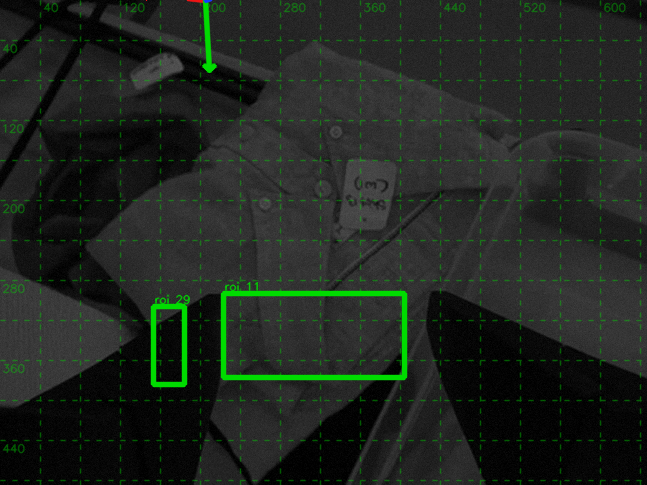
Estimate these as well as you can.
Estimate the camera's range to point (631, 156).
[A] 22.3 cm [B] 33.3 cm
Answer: [A] 22.3 cm
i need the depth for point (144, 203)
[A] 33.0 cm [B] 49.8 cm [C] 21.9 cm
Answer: [A] 33.0 cm
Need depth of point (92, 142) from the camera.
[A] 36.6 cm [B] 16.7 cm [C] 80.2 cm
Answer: [A] 36.6 cm
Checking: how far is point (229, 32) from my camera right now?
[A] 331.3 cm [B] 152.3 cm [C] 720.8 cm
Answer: [B] 152.3 cm
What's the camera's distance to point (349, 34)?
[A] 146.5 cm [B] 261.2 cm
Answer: [A] 146.5 cm
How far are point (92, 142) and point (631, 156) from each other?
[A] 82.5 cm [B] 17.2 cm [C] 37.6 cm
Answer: [C] 37.6 cm
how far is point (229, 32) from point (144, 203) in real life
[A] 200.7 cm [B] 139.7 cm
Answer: [B] 139.7 cm
